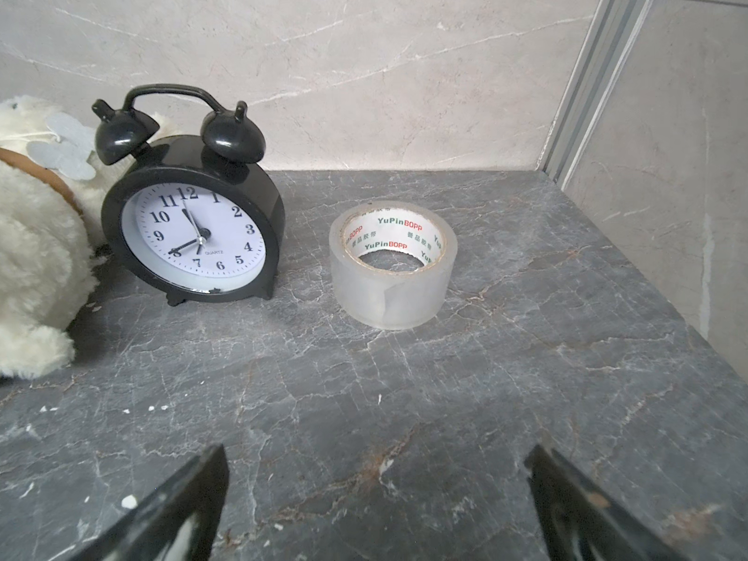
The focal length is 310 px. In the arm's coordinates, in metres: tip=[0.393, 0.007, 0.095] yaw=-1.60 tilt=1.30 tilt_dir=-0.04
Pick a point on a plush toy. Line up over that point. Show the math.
Plush toy: pixel (28, 234)
Where the gripper would land: (376, 533)
Offset right in the image ≈ -0.200 m
Offset up in the image ≈ 0.106 m
Image right, in the arm's axes = (cos(yaw), sin(yaw)) = (cos(-1.60), sin(-1.60)) = (-0.029, -1.000)
Image up, in the arm's axes = (-sin(yaw), cos(yaw)) = (1.000, -0.029)
Move = offset right × image right + offset up × image up = -0.200 × (-0.029, -1.000) + 0.106 × (1.000, -0.029) = (0.112, 0.197) m
Goal = tip + move = (0.393, 0.007) + (0.112, 0.197) = (0.505, 0.204) m
Length of the move = √(0.112² + 0.197²) = 0.227 m
Lined up to begin with (within 0.02 m)? 0.227 ≥ 0.02, so no
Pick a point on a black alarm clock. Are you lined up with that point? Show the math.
Black alarm clock: pixel (193, 211)
Where the gripper would land: (376, 533)
Offset right in the image ≈ -0.124 m
Offset up in the image ≈ 0.138 m
Image right, in the arm's axes = (cos(yaw), sin(yaw)) = (cos(-1.60), sin(-1.60)) = (-0.029, -1.000)
Image up, in the arm's axes = (-sin(yaw), cos(yaw)) = (1.000, -0.029)
Move = offset right × image right + offset up × image up = -0.124 × (-0.029, -1.000) + 0.138 × (1.000, -0.029) = (0.142, 0.120) m
Goal = tip + move = (0.393, 0.007) + (0.142, 0.120) = (0.535, 0.127) m
Length of the move = √(0.142² + 0.120²) = 0.186 m
Lined up (within 0.02 m)? 0.186 ≥ 0.02, so no
